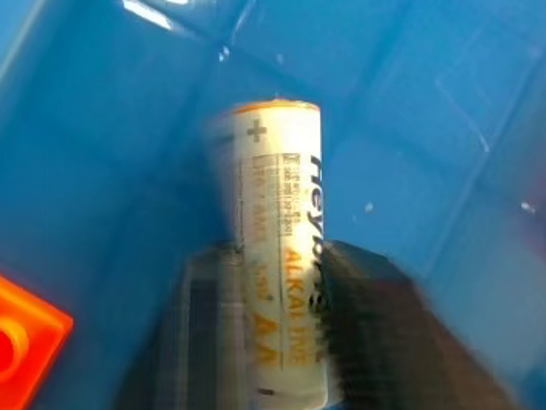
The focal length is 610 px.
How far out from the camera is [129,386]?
6.8 cm

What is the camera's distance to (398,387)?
0.217 feet

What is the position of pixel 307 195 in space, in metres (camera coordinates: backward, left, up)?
(-0.099, -0.005, 0.001)

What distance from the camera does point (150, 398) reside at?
0.06 m

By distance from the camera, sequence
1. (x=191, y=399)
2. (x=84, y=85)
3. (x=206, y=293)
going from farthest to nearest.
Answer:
(x=84, y=85)
(x=206, y=293)
(x=191, y=399)

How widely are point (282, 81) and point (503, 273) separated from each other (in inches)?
2.25

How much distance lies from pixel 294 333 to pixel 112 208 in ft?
0.14

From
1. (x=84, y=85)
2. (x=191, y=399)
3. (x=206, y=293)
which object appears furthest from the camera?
(x=84, y=85)

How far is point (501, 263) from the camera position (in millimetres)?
126

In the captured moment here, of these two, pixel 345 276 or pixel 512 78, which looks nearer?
pixel 345 276

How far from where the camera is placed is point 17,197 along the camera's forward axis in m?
0.11

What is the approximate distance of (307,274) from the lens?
0.10 m

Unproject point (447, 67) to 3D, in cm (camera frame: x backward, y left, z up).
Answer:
(-12.7, -3.4, 2.7)

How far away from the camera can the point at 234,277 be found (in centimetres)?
8.9

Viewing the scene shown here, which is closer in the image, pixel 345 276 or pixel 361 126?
pixel 345 276

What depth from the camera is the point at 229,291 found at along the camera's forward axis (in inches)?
3.36

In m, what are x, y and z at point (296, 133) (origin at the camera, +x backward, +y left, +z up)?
(-0.100, -0.003, 0.011)

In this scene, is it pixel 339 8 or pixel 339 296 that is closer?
pixel 339 296

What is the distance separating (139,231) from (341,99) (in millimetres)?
47

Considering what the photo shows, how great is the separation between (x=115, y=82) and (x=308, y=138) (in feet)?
0.13

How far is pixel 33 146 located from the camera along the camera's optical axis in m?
0.11

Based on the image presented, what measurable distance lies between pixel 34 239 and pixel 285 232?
47mm

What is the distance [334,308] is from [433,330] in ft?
0.06
